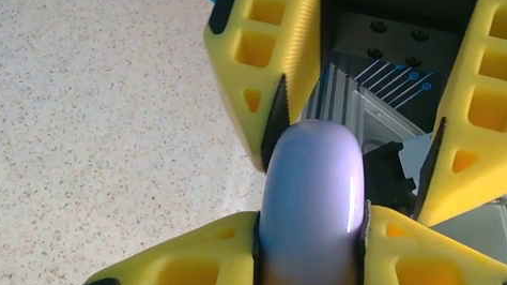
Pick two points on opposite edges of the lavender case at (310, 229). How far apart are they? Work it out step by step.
True size ~ 2.0 cm
Endpoints: (256, 226), (365, 234)
Size in pixels = sqrt((365 - 256)**2 + (234 - 226)**2) = 109 px
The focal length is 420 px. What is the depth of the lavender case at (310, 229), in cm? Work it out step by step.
Depth = focal length * true size / size in pixels = 420 * 2.0 / 109 = 7.7 cm
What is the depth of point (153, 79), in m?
0.504
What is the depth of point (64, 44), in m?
0.451
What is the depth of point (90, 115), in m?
0.426
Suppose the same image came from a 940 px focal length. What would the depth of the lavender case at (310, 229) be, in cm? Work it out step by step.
Depth = focal length * true size / size in pixels = 940 * 2.0 / 109 = 17.2 cm
